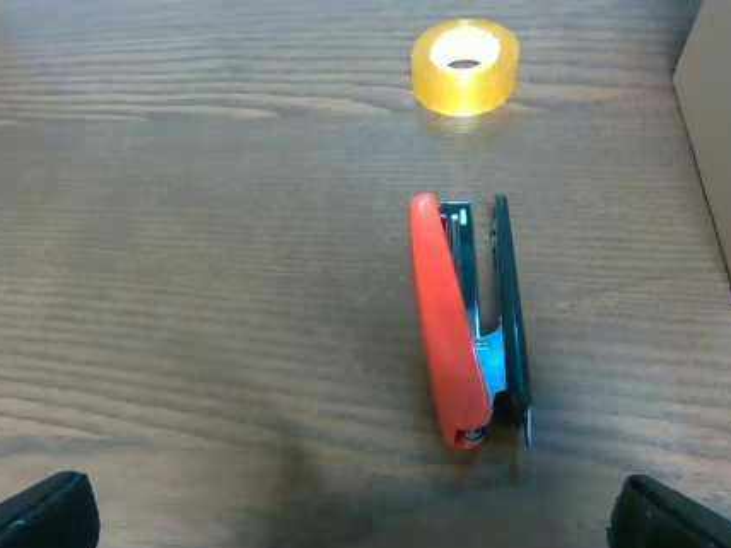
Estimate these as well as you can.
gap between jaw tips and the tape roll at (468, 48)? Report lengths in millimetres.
roughly 251 mm
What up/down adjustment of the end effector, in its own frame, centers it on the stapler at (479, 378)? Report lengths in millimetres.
It's 26 mm down.
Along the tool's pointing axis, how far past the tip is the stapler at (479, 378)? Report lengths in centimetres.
Roughly 7.9 cm.
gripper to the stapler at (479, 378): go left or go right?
Easy: right.
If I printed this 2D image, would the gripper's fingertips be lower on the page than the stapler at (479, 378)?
Yes.
